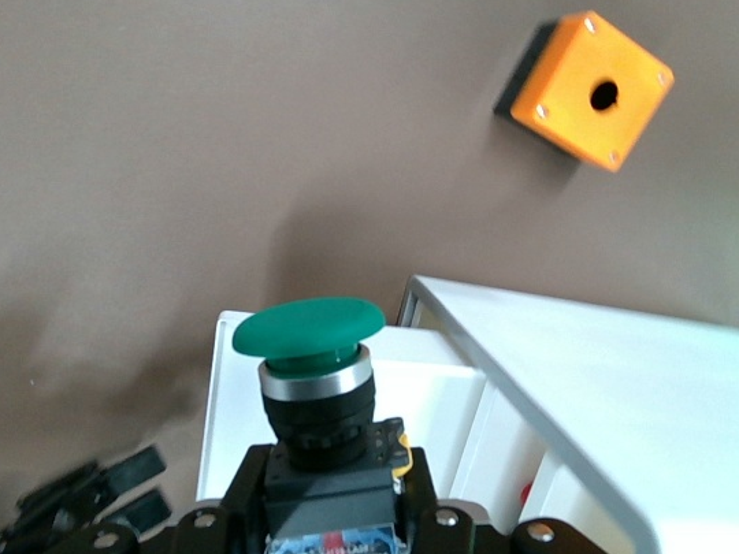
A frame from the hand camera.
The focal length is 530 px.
Estimate how far from the lens the orange cube at pixel (587, 89) is. Answer in centimeters.
Answer:
34.0 cm.
Which of the two, the spot at pixel (275, 15) or the spot at pixel (352, 524), is further from the camera?
Answer:
The spot at pixel (275, 15) is deeper.
Can you tell me which is farther away, the spot at pixel (333, 412) or the spot at pixel (356, 62)?
Answer:
The spot at pixel (356, 62) is deeper.
What's the depth to the spot at pixel (274, 171)? Answer in centimeters.
Answer:
Looks like 37.9 cm.
What's the camera's distance to the spot at pixel (218, 275)? Answer in centimeters.
Answer:
39.8 cm or so.
How far back from the lens is the spot at pixel (70, 328)? Answer in centimeters.
Answer:
I'd say 39.0 cm.
